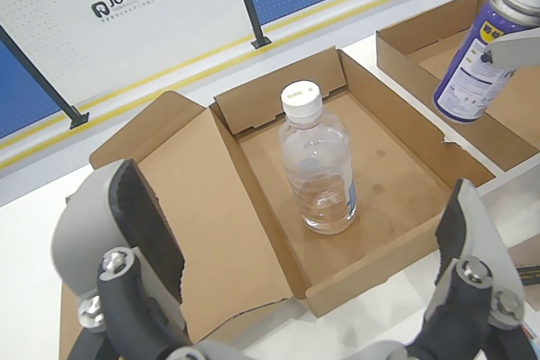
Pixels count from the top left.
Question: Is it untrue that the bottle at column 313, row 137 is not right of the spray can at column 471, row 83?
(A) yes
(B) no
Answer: (B) no

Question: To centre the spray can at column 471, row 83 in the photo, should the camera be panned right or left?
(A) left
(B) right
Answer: (B) right

